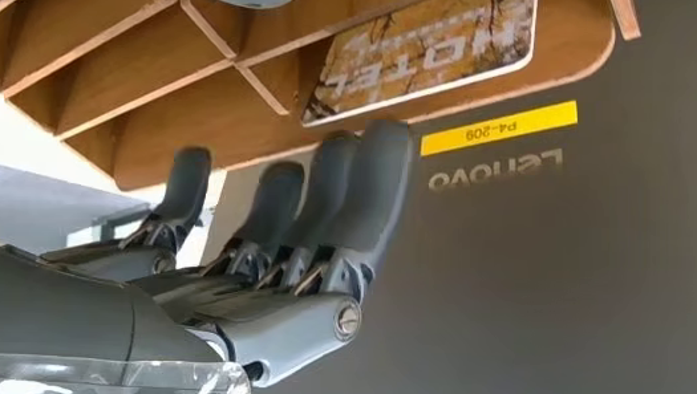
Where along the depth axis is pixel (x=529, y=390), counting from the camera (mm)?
189 mm
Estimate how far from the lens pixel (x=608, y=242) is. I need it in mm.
197 mm
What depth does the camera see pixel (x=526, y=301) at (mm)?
203 mm
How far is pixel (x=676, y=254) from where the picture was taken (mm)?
183 mm
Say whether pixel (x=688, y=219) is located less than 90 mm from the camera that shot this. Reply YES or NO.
NO
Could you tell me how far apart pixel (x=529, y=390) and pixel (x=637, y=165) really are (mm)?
85 mm
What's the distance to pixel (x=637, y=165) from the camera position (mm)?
203 mm
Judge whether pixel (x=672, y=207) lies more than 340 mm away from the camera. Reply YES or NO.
NO
